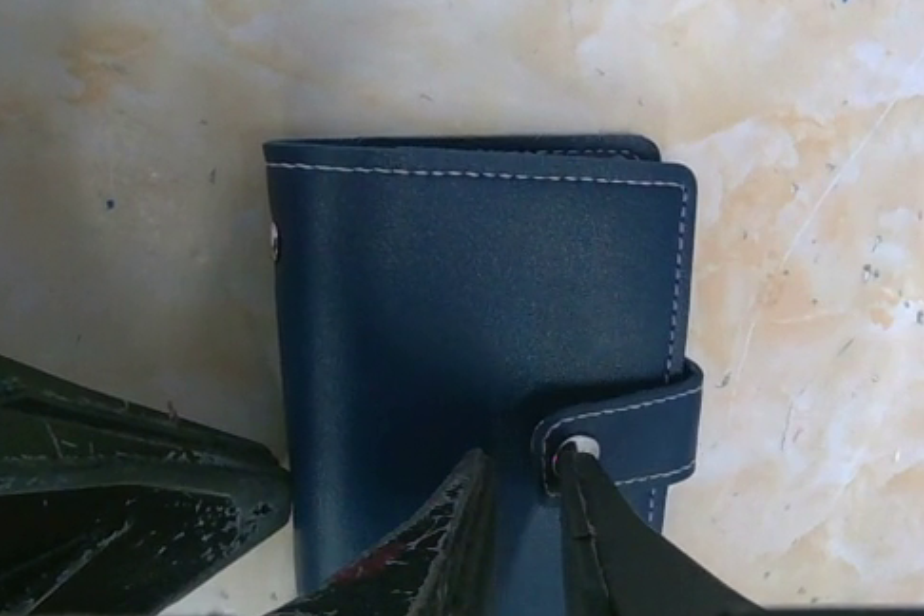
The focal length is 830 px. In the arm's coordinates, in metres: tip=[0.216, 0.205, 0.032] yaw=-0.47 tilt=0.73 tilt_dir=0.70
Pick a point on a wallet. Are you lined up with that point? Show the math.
Wallet: pixel (487, 251)
Where the gripper would land, going straight down: (521, 456)
Gap right in the picture ≈ -0.007 m
Gap up in the picture ≈ 0.039 m
Picture right, in the arm's axes = (cos(yaw), sin(yaw)) = (cos(-0.47), sin(-0.47)) = (0.892, -0.453)
Picture up, in the arm's axes = (-sin(yaw), cos(yaw)) = (0.453, 0.892)
Move = gap right × picture right + gap up × picture up = -0.007 × (0.892, -0.453) + 0.039 × (0.453, 0.892) = (0.011, 0.038) m
New position = tip + move = (0.216, 0.205) + (0.011, 0.038) = (0.227, 0.243) m
Distance to move = √(0.011² + 0.038²) = 0.040 m
Lined up (within 0.02 m)? 0.040 ≥ 0.02, so no
